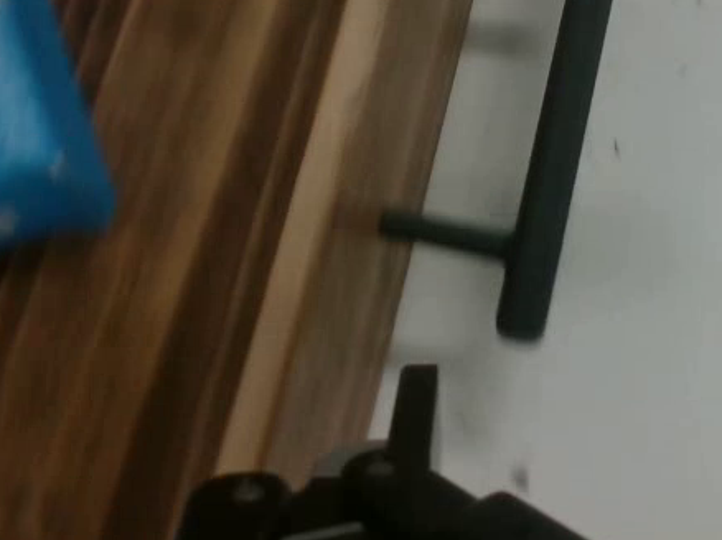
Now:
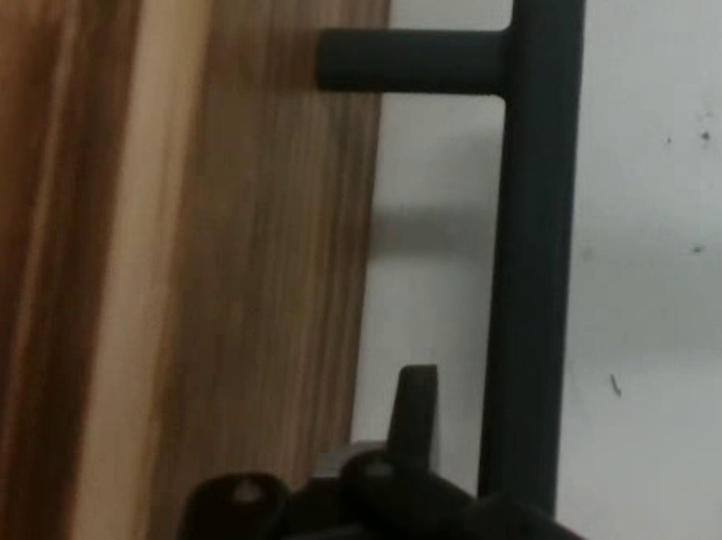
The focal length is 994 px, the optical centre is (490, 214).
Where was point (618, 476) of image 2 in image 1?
[609, 206]
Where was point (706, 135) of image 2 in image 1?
[699, 0]
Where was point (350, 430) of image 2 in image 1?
[431, 154]
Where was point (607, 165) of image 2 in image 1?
[629, 14]
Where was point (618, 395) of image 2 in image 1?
[616, 157]
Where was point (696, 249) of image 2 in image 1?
[682, 73]
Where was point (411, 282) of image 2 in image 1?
[484, 71]
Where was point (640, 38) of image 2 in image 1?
out of view
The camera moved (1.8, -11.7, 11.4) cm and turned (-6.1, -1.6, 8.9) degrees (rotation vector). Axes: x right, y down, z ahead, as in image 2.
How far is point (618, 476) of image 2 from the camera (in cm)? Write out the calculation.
Same point in image 1: (609, 206)
Lens distortion: small
With the camera's turn undone = (609, 206) rotated by (6.1, 1.6, -8.9) degrees = (627, 79)
Disparity in y = 79 − 476 = -397 px
Pixels from centre = 79 − 214 = -135 px
Depth = (focal length × move down − pixels from centre × move ahead) / disparity = (994 × (-11.7) − (-135) × 11.4) / (-397) = (-11629.8 − (-1539)) / (-397) = -10090.8 / (-397) = 25.4 cm
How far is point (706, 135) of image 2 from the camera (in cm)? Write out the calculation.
Same point in image 1: (699, 0)
Lens distortion: small
With the camera's turn undone = (699, 0) rotated by (6.1, 1.6, -8.9) degrees = (690, -149)
Disparity in y = -149 − 135 = -284 px
Pixels from centre = -149 − 214 = -363 px
Depth = (focal length × move down − pixels from centre × move ahead) / disparity = (994 × (-11.7) − (-363) × 11.4) / (-284) = (-11629.8 − (-4138.2)) / (-284) = -7491.6 / (-284) = 26.4 cm
